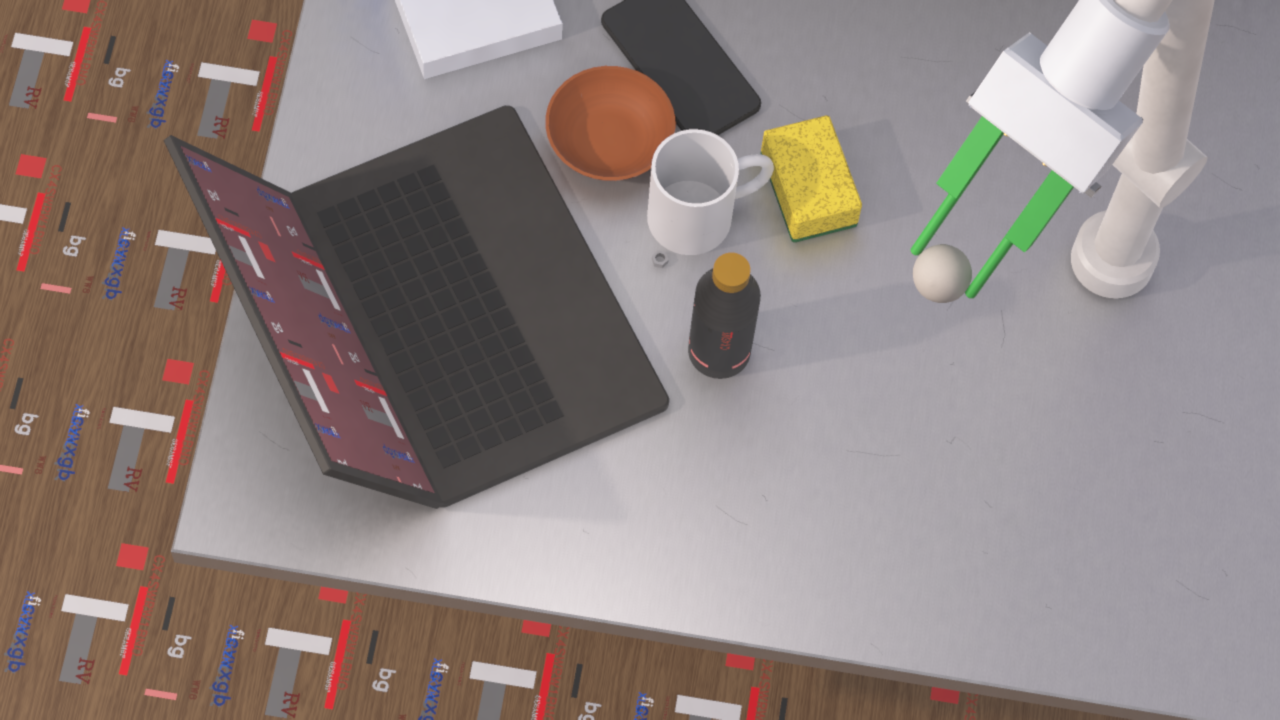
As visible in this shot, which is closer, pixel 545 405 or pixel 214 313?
pixel 545 405

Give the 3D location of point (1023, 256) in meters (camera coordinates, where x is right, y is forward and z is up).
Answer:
(0.335, 2.498, 0.090)

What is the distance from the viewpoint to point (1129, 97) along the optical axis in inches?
101.04

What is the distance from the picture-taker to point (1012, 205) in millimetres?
2518

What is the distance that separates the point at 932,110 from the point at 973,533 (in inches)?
15.83

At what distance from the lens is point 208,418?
7.895 feet

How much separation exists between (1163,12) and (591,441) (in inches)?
27.15

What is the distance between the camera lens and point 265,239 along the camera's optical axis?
7.735ft

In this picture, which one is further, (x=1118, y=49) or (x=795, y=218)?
(x=795, y=218)

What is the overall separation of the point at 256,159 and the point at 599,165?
0.847 m

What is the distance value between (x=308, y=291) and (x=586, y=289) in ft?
0.795

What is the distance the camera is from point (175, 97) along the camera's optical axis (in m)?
3.286

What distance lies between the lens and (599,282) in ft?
8.066

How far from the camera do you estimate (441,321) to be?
2438 millimetres

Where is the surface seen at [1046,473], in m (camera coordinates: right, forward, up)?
(0.343, 2.415, -0.096)

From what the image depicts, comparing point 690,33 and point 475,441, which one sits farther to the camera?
point 690,33

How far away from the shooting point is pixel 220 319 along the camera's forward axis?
125.00 inches
